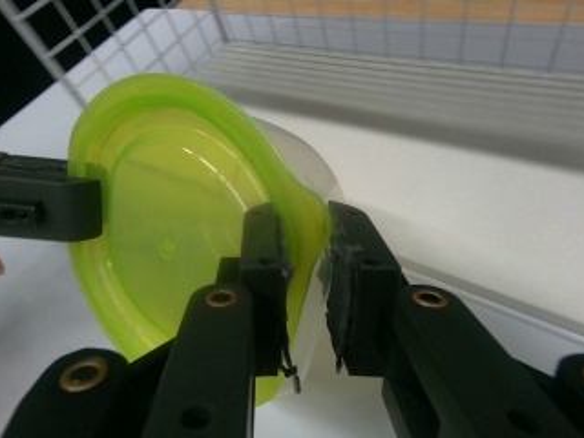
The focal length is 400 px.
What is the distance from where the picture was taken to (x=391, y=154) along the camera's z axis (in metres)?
0.239

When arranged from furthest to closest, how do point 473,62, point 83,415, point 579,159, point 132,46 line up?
point 132,46
point 473,62
point 579,159
point 83,415

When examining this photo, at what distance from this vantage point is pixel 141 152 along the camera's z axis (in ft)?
0.474

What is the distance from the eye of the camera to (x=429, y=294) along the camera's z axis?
76 millimetres

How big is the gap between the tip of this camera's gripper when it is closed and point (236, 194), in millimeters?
26

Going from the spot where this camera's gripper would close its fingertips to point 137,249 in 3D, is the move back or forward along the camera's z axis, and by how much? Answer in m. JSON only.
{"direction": "forward", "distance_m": 0.043}

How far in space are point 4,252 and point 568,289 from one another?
1.159 feet

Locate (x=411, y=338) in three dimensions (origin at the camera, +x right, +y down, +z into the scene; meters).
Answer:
(0.020, 0.020, 0.067)

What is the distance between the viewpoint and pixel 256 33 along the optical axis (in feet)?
1.194

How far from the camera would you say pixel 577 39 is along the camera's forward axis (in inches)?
10.45

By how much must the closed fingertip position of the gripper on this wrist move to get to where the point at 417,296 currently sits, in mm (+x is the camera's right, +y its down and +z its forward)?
(23, 8, -38)

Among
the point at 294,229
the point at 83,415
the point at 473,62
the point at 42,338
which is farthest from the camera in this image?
the point at 473,62

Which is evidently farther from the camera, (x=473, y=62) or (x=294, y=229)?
(x=473, y=62)

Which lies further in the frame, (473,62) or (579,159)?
(473,62)

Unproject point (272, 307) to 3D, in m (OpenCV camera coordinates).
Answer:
(-0.004, 0.017, 0.077)

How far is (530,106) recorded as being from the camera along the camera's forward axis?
0.236 m

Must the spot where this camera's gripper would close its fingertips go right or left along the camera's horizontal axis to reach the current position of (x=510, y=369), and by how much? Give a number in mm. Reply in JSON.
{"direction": "right", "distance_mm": 30}

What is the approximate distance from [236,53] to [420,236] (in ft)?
0.814

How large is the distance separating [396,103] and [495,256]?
0.123 meters

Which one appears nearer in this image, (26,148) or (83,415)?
(83,415)

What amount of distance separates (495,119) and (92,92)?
1.248ft

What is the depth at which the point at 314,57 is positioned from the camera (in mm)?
322

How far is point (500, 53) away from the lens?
10.66 inches

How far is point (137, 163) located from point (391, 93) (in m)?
0.188

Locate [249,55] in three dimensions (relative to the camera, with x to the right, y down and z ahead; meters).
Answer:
(-0.038, -0.145, 0.349)

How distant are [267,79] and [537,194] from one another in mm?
208

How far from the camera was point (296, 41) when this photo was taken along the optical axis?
34.3 centimetres
